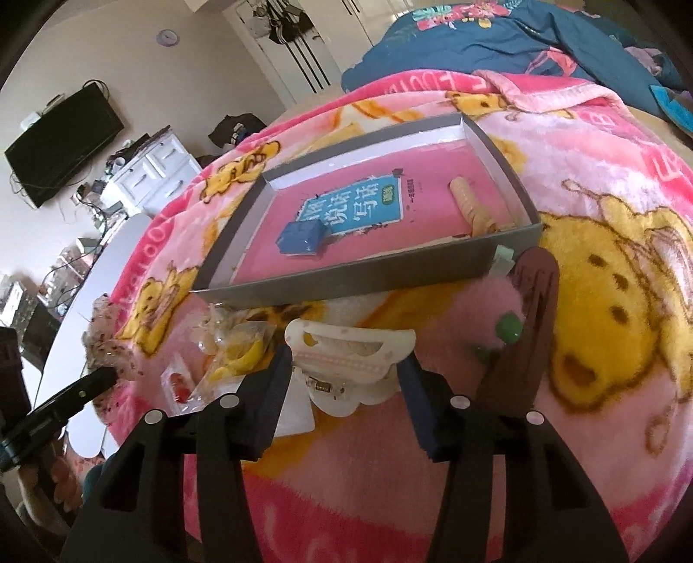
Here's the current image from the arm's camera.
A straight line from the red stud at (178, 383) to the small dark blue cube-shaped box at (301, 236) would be 0.176 metres long.
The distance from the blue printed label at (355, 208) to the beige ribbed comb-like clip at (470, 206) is 0.118 metres.
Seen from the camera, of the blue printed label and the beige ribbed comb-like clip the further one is the blue printed label.
